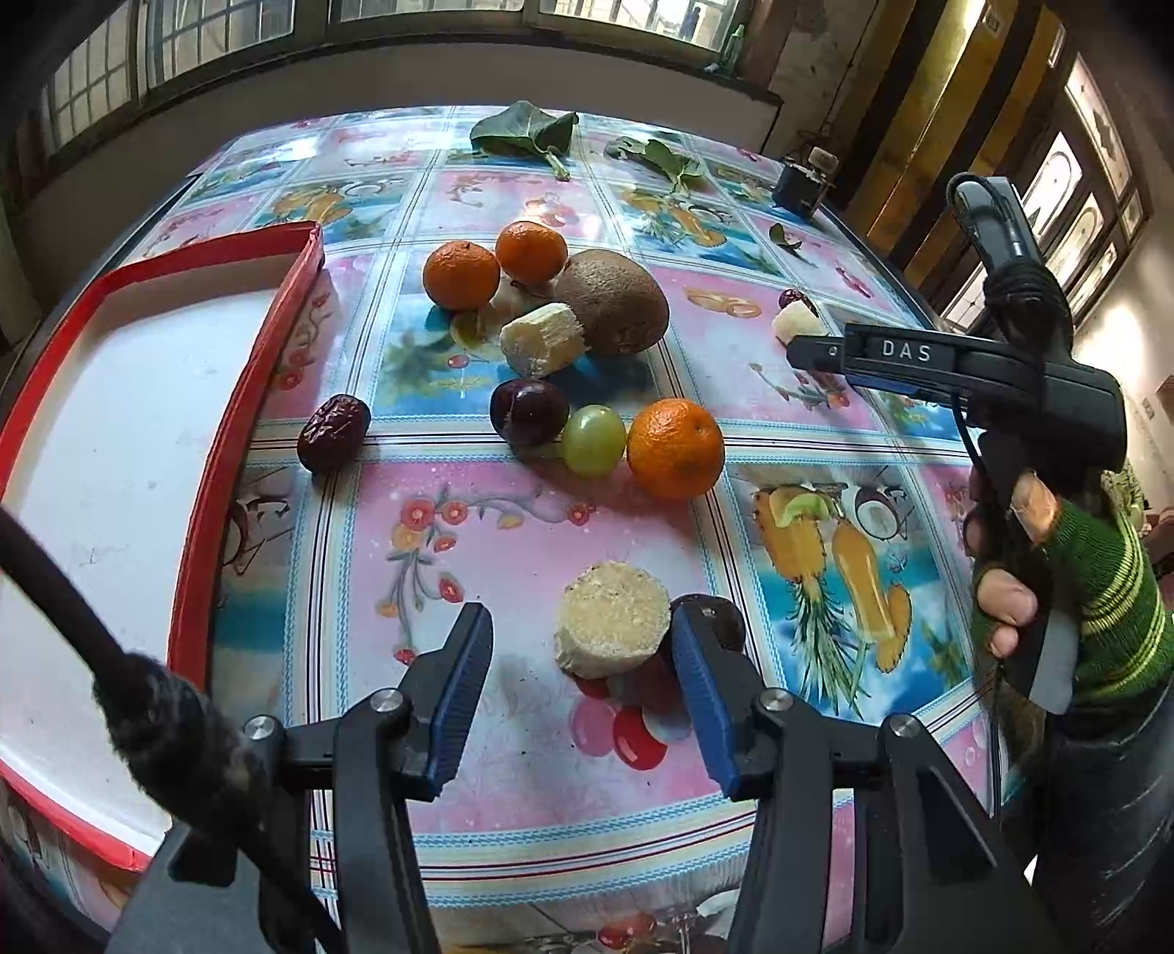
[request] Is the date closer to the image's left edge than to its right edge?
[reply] yes
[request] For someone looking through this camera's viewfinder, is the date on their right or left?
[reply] left
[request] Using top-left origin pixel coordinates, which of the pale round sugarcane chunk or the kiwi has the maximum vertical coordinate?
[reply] the pale round sugarcane chunk
